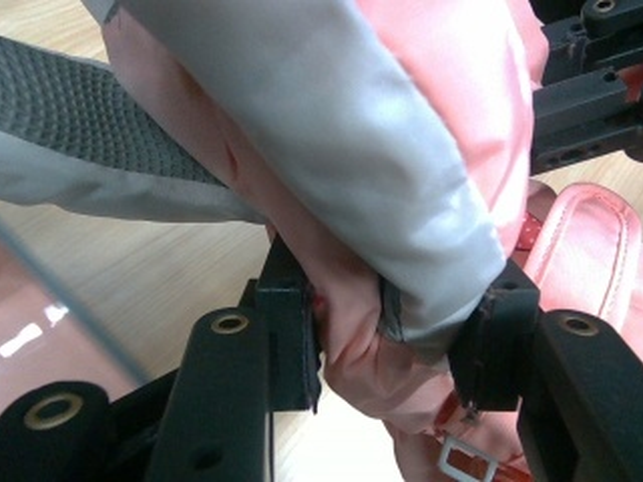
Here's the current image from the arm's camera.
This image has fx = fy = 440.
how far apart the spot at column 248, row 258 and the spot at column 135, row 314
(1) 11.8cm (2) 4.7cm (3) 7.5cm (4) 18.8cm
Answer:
3
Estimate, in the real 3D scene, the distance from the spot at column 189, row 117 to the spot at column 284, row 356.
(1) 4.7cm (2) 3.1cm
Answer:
1
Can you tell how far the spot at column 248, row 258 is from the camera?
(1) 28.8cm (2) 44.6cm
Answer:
1
